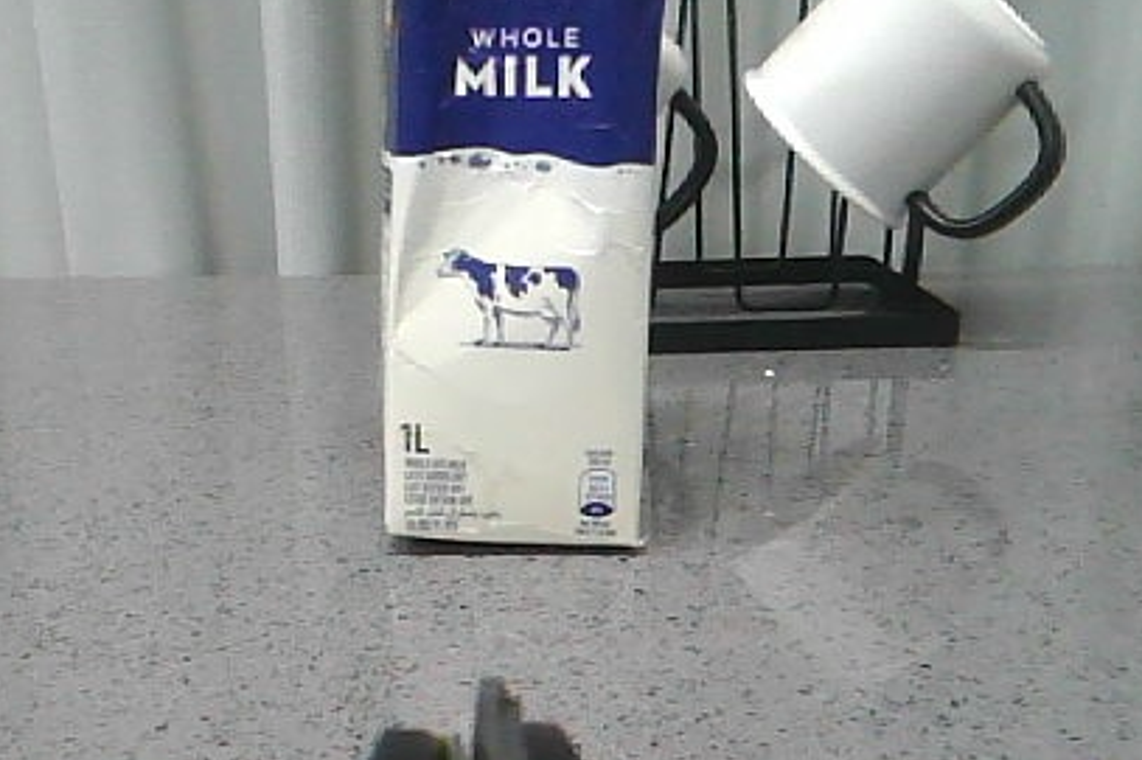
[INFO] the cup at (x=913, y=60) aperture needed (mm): 115
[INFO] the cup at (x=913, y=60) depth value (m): 0.53
